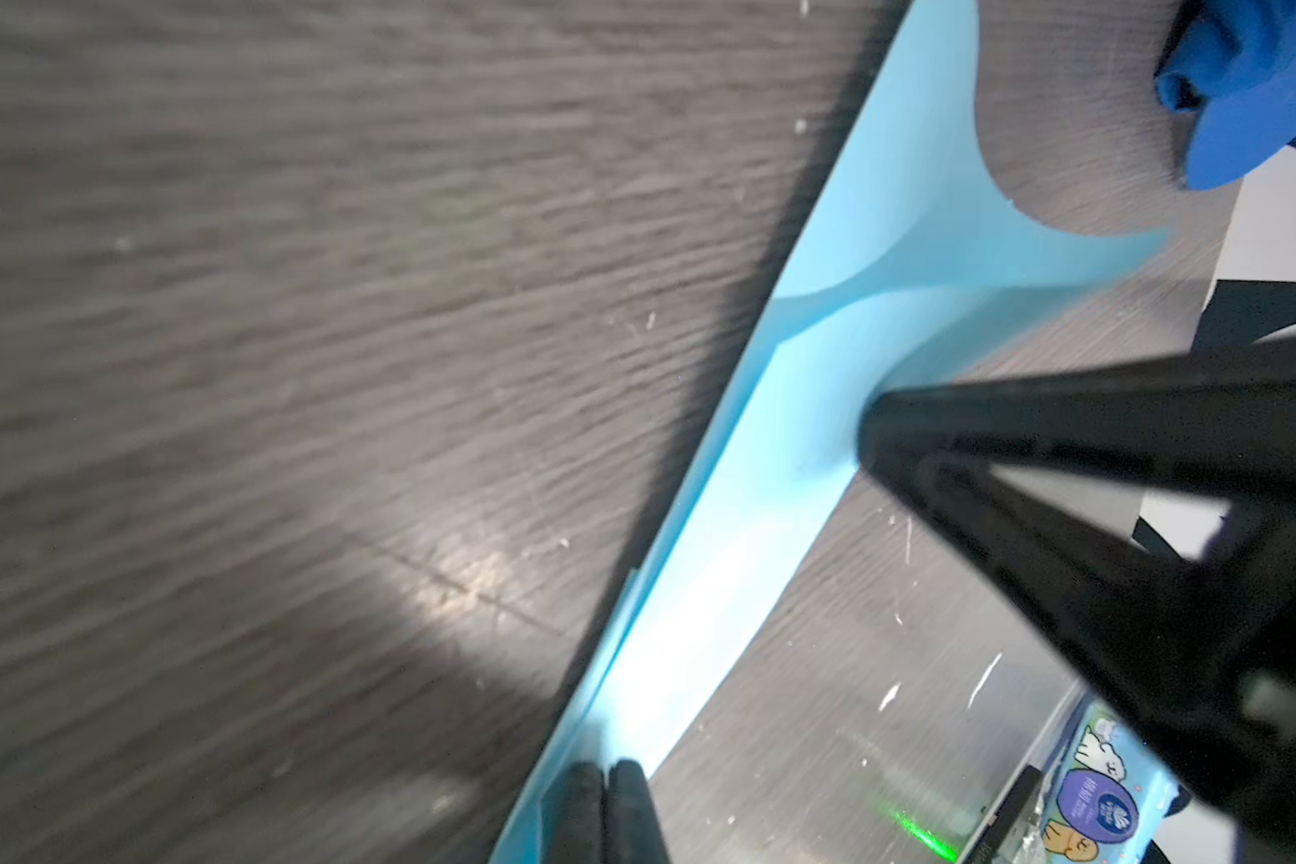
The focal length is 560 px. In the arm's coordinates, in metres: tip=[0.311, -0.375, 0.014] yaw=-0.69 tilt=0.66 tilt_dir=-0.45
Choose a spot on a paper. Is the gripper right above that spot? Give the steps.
Paper: pixel (731, 518)
Spot straight below the gripper: (579, 787)
Offset right in the image ≈ 0.032 m
Offset up in the image ≈ 0.040 m
Image right, in the arm's axes = (cos(yaw), sin(yaw)) = (cos(-0.69), sin(-0.69)) = (0.771, -0.637)
Image up, in the arm's axes = (-sin(yaw), cos(yaw)) = (0.637, 0.771)
Move = offset right × image right + offset up × image up = 0.032 × (0.771, -0.637) + 0.040 × (0.637, 0.771) = (0.050, 0.010) m
Target = tip + move = (0.311, -0.375) + (0.050, 0.010) = (0.361, -0.365) m
Length of the move = √(0.050² + 0.010²) = 0.051 m
Lined up (within 0.02 m)? 0.051 ≥ 0.02, so no
